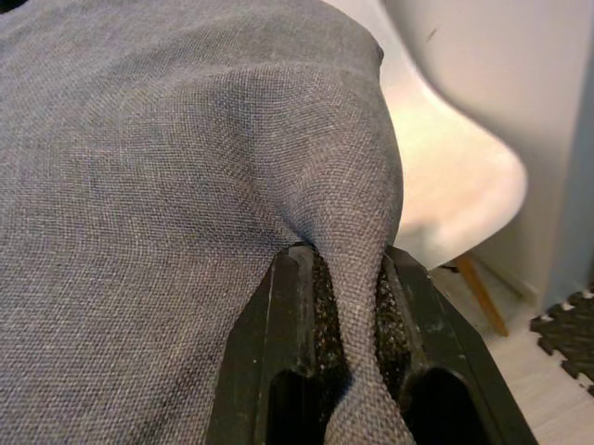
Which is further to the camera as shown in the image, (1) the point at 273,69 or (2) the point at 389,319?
(1) the point at 273,69

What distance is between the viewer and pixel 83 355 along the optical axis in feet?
0.267

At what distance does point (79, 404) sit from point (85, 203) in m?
0.051

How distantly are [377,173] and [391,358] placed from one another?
4.2 cm

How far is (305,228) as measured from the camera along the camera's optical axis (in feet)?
0.304

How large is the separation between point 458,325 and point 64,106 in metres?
0.135

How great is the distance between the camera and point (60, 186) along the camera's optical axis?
0.105 m

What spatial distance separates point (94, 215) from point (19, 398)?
44 mm

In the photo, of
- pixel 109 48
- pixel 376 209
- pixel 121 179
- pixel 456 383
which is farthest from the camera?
pixel 109 48

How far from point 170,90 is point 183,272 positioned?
2.38 inches

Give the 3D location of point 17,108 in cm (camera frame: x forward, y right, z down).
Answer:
(13.2, -9.7, -3.8)

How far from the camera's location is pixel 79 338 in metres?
0.083

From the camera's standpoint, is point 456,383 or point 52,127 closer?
point 456,383

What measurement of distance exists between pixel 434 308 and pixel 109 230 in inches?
3.23

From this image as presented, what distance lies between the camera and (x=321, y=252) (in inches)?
3.19

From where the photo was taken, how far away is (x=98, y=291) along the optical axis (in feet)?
0.298

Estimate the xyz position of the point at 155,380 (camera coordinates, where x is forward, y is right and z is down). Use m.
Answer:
(0.080, -0.030, 0.035)

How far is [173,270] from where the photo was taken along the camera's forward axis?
9.8cm

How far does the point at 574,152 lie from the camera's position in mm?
533

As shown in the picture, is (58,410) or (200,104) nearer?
(58,410)

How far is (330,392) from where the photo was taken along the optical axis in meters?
0.061

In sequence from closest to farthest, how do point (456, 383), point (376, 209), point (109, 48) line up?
point (456, 383)
point (376, 209)
point (109, 48)

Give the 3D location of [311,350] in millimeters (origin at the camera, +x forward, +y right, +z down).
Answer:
(60, 2, 21)
